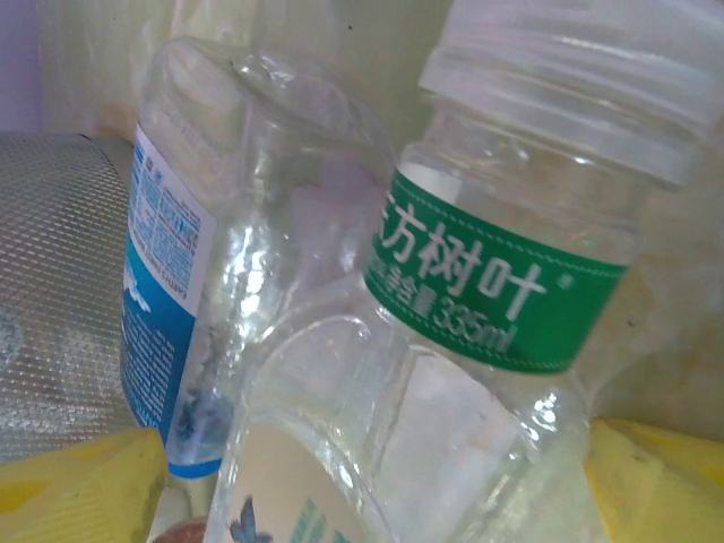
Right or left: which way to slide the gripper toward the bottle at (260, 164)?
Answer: Left
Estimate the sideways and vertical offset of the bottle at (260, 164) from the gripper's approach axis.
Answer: Left 0.9 inches; up 2.1 inches
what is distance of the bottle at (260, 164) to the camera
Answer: 3.5 inches
